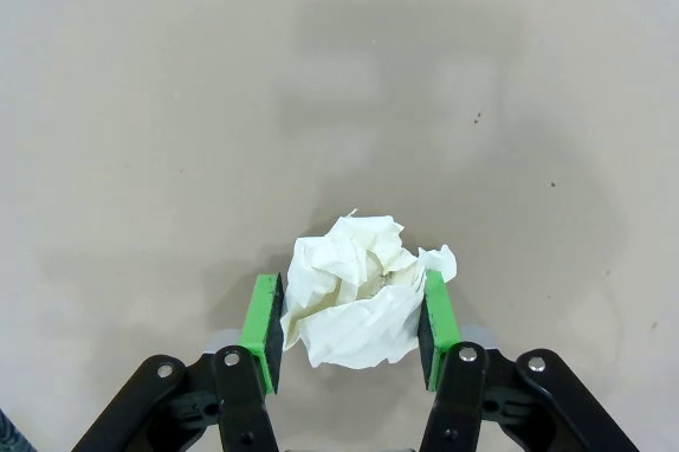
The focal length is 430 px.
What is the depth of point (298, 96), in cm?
14.7
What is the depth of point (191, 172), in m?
0.156
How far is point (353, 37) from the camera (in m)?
0.142
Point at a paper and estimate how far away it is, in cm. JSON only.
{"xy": [353, 297], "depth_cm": 12.9}
